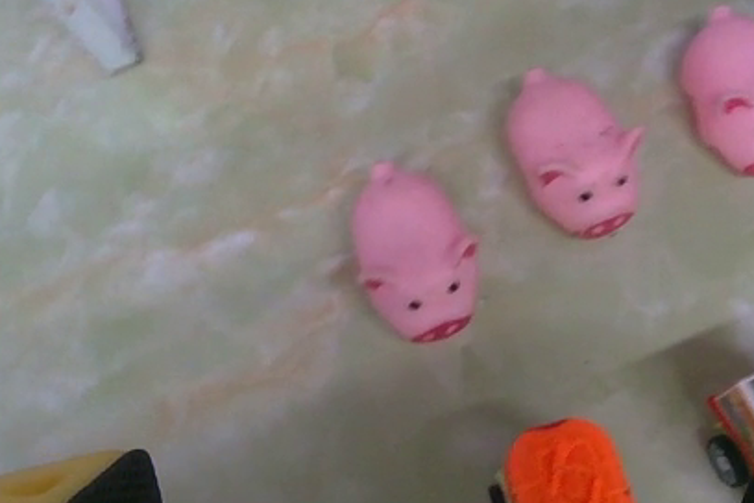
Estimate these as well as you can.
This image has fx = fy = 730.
Which way does the orange-topped toy truck at (562, 498) travel if it's shoved inward, toward the photo's middle, left or right?
[A] right [B] left
-> [B]
If the pink pig at (575, 156) gets towed away from the middle of the image, which side goes first, left or right?
[A] left [B] right
-> [B]
